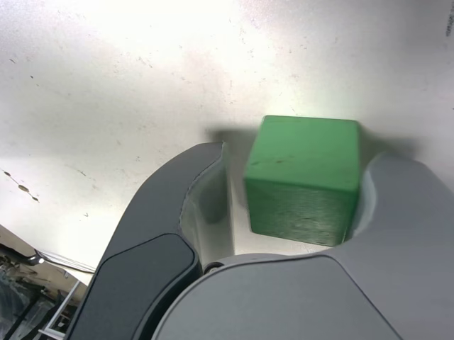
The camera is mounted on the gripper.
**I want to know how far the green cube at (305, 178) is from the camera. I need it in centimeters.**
About 9.5 centimeters.

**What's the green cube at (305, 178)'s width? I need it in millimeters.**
About 38 millimeters.

